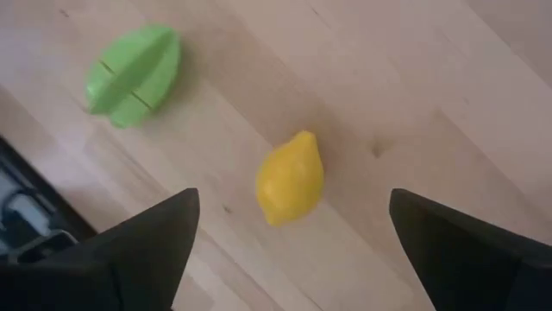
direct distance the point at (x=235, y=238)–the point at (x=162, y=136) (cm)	10.0
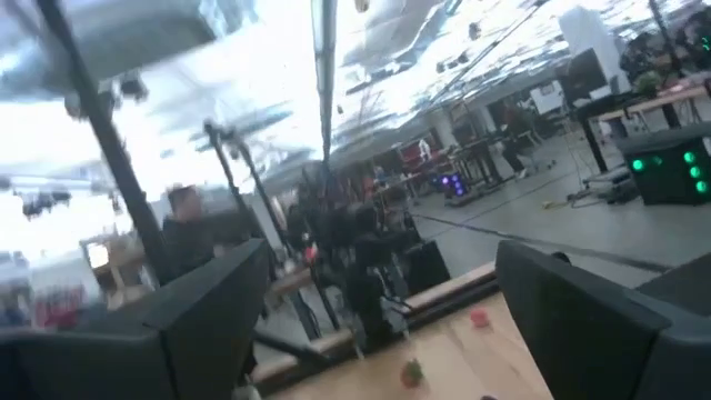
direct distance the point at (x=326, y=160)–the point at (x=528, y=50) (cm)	267.6
